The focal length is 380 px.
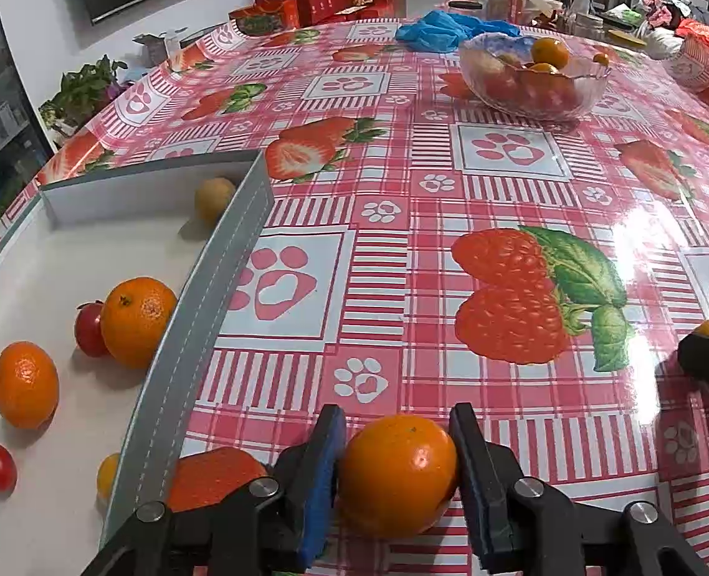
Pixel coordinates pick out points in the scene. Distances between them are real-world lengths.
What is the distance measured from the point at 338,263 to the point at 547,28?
1123 millimetres

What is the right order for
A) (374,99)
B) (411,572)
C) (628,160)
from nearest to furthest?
(411,572)
(628,160)
(374,99)

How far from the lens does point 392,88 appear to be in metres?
0.308

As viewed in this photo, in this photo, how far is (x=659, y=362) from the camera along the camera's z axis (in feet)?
0.396

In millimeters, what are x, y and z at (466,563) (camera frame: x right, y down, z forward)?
(32, 83, 91)

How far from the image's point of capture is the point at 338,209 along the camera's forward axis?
0.662ft

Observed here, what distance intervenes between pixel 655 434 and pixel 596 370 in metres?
0.036

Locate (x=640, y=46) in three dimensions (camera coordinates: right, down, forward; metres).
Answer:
(0.658, -0.612, 0.595)

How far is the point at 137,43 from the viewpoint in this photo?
139.1cm

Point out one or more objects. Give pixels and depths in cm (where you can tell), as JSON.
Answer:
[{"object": "shallow grey-walled white tray", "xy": [201, 314], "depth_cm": 14.1}, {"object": "red-and-white strawberry-print table", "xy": [519, 184], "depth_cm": 20.1}, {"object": "clear glass bowl", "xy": [534, 78]}, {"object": "round orange tangerine", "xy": [399, 474], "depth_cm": 8.2}]

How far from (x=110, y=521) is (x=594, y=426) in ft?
0.528

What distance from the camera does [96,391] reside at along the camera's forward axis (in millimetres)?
142

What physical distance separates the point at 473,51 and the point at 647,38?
2686 mm

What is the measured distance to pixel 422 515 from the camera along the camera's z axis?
0.082 meters

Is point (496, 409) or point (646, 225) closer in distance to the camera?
point (496, 409)

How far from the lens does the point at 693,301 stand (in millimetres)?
135

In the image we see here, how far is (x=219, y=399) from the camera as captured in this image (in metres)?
0.139

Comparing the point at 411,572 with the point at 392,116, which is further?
the point at 392,116
